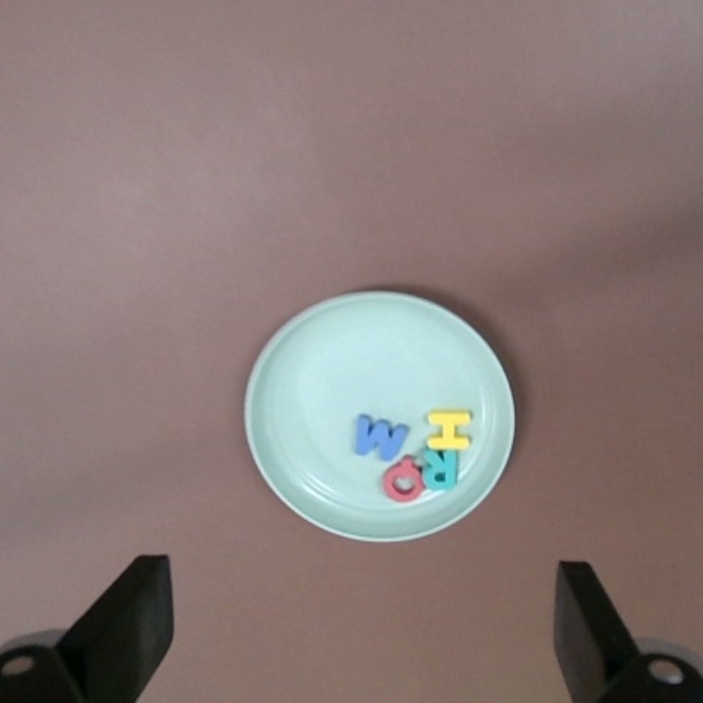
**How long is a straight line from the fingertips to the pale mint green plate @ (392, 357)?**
33.6 cm

